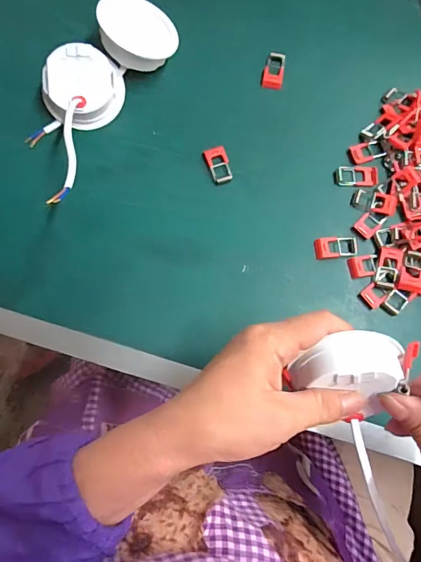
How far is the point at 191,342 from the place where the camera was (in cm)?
32.6

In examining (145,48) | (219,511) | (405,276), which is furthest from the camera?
(145,48)

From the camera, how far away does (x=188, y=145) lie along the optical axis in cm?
37.0

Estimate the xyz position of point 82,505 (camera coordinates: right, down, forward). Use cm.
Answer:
(-7.0, 12.3, 21.6)

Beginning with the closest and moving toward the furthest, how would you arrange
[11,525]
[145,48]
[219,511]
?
[11,525]
[219,511]
[145,48]

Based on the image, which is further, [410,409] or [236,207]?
[236,207]

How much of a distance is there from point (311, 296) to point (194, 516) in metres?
0.197

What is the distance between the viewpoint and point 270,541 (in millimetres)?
292

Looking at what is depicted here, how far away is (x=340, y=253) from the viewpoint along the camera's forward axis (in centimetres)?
34.4

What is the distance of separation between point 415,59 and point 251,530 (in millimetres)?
455

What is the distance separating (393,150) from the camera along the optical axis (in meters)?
0.365

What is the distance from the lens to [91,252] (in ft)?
1.140

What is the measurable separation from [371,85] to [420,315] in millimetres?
228

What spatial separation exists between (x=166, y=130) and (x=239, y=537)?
347mm

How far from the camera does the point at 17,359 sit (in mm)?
876

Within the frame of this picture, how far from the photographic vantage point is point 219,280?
0.340 m

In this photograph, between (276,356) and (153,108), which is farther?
(153,108)

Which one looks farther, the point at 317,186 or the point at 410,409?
the point at 317,186

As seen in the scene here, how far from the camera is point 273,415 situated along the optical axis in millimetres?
211

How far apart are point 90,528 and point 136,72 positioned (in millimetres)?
371

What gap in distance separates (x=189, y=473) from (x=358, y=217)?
0.899 feet

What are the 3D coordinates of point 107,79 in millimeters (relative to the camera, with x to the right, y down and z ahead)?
(-92, -180, 355)

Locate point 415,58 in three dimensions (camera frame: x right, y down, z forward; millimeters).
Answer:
(204, -221, 395)
